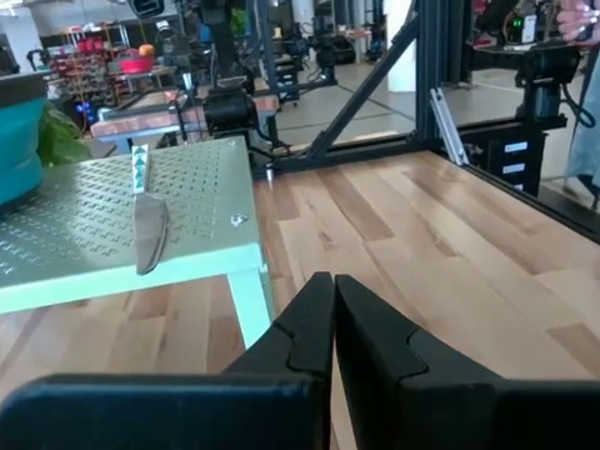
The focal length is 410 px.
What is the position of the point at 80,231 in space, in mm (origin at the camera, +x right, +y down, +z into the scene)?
(-123, 4, 224)

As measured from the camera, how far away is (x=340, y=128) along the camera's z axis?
0.779m

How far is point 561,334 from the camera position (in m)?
0.316

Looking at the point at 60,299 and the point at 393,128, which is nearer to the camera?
the point at 60,299

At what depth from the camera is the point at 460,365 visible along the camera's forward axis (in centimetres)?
6.1

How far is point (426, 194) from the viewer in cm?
61.1

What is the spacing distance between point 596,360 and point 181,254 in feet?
0.967

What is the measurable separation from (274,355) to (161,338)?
1.135ft

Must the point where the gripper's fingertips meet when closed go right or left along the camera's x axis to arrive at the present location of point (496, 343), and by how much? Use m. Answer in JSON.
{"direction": "right", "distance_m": 0.145}

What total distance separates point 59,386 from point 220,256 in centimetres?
14.6

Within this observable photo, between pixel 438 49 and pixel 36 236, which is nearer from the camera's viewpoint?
pixel 36 236

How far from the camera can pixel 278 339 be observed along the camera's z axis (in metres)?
0.069

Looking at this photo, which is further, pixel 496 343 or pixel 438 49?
pixel 438 49

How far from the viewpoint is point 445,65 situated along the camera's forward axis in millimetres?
767

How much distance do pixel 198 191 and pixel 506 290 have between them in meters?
0.302

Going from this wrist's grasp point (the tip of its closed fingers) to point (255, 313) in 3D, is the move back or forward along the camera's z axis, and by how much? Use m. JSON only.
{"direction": "forward", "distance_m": 0.086}

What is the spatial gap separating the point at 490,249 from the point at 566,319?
5.04 inches

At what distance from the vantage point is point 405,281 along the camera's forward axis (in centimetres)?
41.3

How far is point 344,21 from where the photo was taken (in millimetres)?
3154

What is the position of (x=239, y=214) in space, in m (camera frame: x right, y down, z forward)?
(-0.032, -0.005, 0.211)

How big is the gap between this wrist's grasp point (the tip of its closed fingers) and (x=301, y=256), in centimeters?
37.8

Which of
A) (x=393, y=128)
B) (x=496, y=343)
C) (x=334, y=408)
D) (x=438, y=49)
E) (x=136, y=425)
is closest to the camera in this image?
(x=136, y=425)

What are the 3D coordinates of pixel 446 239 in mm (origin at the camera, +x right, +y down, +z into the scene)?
(174, 17, 483)

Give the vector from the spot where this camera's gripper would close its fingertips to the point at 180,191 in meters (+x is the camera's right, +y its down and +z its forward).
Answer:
(-0.085, -0.041, 0.148)

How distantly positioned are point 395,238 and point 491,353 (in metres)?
0.213

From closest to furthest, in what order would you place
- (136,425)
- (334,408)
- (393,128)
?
(136,425) → (334,408) → (393,128)

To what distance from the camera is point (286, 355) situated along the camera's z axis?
0.064 meters
